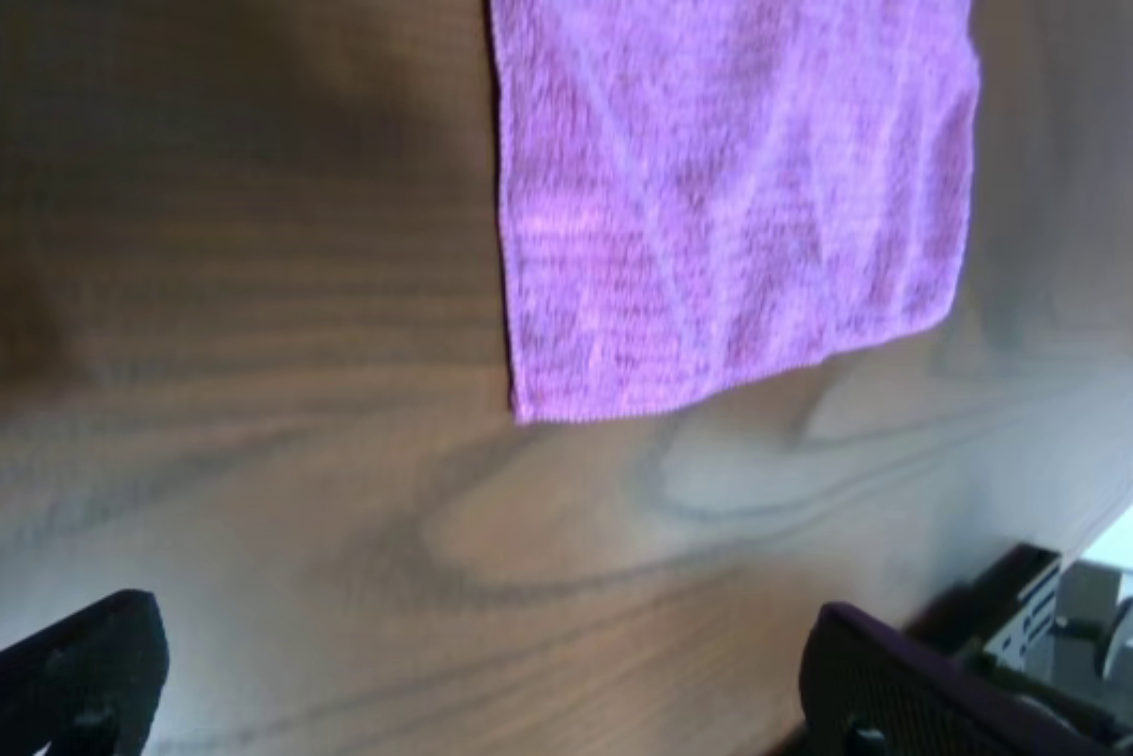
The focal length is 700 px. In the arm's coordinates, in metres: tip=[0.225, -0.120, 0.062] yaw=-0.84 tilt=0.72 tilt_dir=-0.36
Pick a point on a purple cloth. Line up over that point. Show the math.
Purple cloth: pixel (737, 131)
Going straight down, the gripper lands at: (264, 496)
Gap right in the image ≈ 0.156 m
Gap up in the image ≈ 0.098 m
Image right, in the arm's axes = (cos(yaw), sin(yaw)) = (cos(-0.84), sin(-0.84)) = (0.667, -0.745)
Image up, in the arm's axes = (-sin(yaw), cos(yaw)) = (0.745, 0.667)
Move = gap right · image right + gap up · image up = 0.156 · (0.667, -0.745) + 0.098 · (0.745, 0.667) = (0.177, -0.051) m
Goal = tip + move = (0.225, -0.120) + (0.177, -0.051) = (0.402, -0.171) m
Distance to move = √(0.177² + (-0.051)²) = 0.184 m
Lined up already (within 0.02 m)? 0.184 ≥ 0.02, so no
